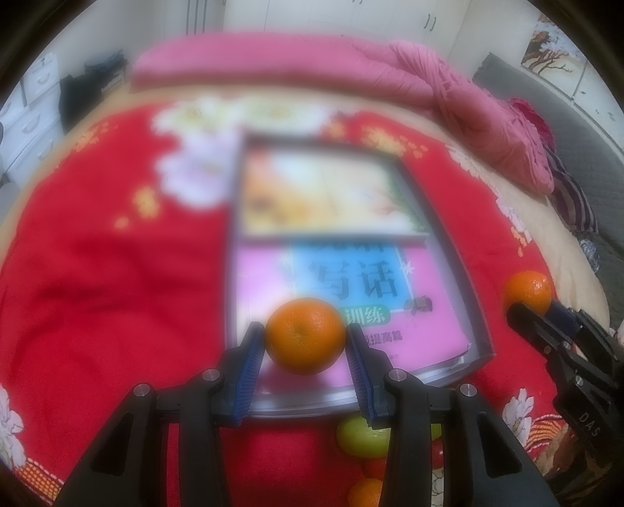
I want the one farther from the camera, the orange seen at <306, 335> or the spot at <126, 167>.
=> The spot at <126, 167>.
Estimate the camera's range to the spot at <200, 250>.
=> 19.5 centimetres.
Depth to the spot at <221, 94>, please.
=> 41.1 centimetres.
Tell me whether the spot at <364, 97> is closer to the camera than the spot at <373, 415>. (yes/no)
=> No.
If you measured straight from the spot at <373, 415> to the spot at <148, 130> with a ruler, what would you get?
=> 42.4 centimetres.
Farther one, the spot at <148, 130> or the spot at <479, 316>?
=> The spot at <148, 130>.
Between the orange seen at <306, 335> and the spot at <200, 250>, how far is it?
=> 13.7 centimetres.
